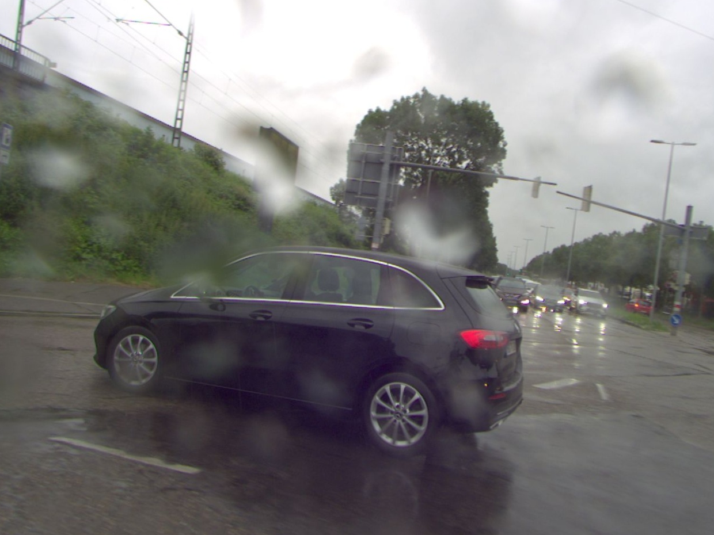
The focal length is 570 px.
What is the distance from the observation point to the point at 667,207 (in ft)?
105

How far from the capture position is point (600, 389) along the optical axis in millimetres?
8855

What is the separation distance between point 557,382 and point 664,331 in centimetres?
2602

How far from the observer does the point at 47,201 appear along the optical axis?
16805 millimetres

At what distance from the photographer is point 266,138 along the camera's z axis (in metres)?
25.2

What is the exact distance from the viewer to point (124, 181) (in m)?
19.1

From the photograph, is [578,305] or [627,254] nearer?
[578,305]

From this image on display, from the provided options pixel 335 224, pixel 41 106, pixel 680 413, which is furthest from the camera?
pixel 335 224

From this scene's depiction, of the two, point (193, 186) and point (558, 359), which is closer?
point (558, 359)

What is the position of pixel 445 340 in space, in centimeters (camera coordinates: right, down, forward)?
(65, 51, 414)

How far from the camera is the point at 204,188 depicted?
83.6 ft

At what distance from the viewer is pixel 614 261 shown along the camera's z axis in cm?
7082

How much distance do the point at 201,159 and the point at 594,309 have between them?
2534 cm

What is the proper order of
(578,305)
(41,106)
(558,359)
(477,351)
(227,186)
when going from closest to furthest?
(477,351) < (558,359) < (41,106) < (227,186) < (578,305)

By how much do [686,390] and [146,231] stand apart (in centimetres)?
1489

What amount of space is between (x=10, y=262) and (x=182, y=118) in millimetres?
18233

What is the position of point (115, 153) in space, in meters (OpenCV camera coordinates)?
(-8.12, -3.69, 19.21)

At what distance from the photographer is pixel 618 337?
21.4 metres

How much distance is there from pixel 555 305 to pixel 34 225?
2840 cm

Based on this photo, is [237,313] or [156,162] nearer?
[237,313]

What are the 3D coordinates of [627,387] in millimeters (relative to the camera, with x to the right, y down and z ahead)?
(4415, 1884, 9237)

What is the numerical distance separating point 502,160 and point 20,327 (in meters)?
35.6

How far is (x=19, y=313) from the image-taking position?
33.4 ft
